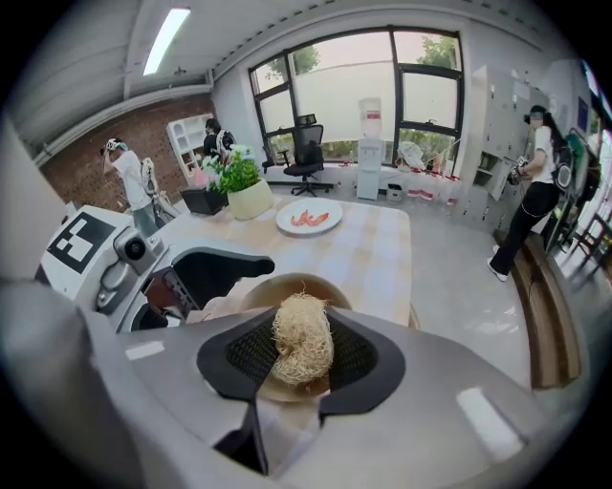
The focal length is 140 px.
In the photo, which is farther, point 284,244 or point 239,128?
point 239,128

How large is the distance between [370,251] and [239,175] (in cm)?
33.3

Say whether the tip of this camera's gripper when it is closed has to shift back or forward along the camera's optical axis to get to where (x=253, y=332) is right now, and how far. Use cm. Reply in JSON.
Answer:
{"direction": "back", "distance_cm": 3.4}

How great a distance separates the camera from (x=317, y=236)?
27.9 centimetres

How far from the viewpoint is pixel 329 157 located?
2.366 meters

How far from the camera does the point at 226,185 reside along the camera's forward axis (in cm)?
31.1

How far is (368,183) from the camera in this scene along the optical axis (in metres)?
1.820

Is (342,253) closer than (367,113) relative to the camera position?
Yes

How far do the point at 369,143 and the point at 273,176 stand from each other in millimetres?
2011

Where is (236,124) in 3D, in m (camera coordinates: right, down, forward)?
(-1.465, -2.451, 2.451)

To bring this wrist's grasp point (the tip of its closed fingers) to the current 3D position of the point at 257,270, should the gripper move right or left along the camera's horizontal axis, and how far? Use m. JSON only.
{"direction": "left", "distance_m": 0.042}

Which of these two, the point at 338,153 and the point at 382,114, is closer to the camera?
the point at 382,114

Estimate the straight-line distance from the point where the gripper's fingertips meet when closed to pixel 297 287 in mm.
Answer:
52

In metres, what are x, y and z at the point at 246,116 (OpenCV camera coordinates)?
(-1.166, -2.441, 2.240)

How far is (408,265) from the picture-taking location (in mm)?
197

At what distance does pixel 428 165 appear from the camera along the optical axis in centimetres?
152.5

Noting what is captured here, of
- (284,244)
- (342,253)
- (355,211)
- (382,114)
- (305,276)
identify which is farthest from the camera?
(382,114)

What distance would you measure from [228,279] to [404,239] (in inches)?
11.45

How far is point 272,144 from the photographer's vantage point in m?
2.818

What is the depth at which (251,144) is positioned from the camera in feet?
8.656

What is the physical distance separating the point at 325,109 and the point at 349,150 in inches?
31.46

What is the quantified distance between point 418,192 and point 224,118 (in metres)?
4.025

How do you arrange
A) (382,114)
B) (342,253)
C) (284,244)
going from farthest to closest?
(382,114)
(284,244)
(342,253)

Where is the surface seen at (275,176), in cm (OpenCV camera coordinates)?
(-61.1, -131.3, 286.5)

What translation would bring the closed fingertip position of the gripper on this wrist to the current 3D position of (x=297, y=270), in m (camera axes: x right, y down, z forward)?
(-0.004, -0.003, 0.114)

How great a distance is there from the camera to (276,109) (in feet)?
7.320

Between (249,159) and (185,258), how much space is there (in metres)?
0.298
